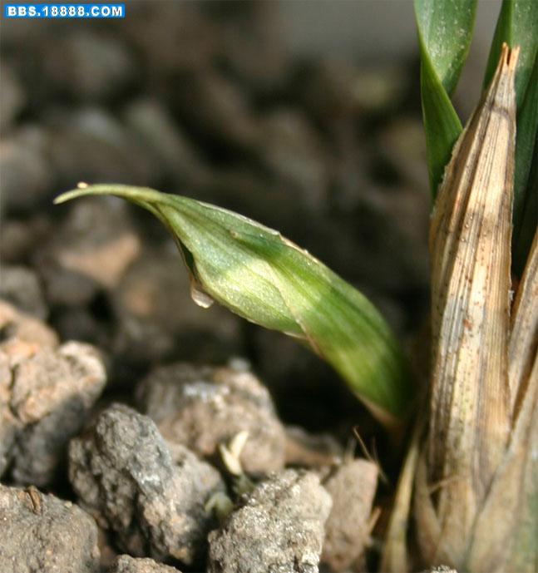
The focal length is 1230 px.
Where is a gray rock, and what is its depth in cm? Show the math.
Location: (144, 486)
Opposite edges: (89, 429), (204, 552)
Span in the image = √((204 − 89)² + (552 − 429)²) = 168 px
True span ≈ 1.6 cm
Depth = focal length × true span ÷ span in the image = 1230 × 1.6 ÷ 168 = 11.7 cm
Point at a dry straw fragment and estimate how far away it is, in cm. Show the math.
Location: (473, 340)
Opposite edges: (456, 565), (502, 49)
Span in the image = √((502 − 456)² + (565 − 49)²) = 518 px
True span ≈ 5.2 cm
Depth = focal length × true span ÷ span in the image = 1230 × 5.2 ÷ 518 = 12.3 cm
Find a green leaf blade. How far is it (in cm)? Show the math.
Location: (283, 293)
Opposite edges: (96, 185), (412, 387)
Span in the image = √((412 − 96)² + (387 − 185)²) = 375 px
True span ≈ 3.7 cm
Depth = focal length × true span ÷ span in the image = 1230 × 3.7 ÷ 375 = 12.1 cm
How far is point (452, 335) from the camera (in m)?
0.124
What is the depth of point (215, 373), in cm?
13.8
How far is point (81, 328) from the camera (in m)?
0.152
